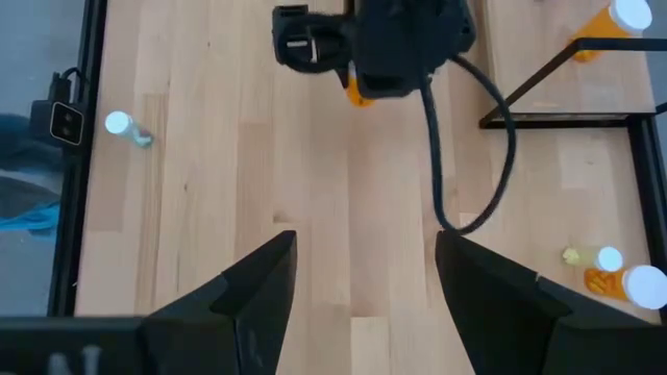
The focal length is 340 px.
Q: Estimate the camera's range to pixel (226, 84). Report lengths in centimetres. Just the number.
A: 45.0
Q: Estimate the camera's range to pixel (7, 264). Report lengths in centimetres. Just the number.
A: 119.4
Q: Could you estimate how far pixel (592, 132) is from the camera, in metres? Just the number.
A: 0.450
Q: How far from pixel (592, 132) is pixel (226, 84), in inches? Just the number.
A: 19.6
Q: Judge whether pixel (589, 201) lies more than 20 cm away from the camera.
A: Yes
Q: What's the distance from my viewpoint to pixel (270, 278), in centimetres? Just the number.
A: 7.4
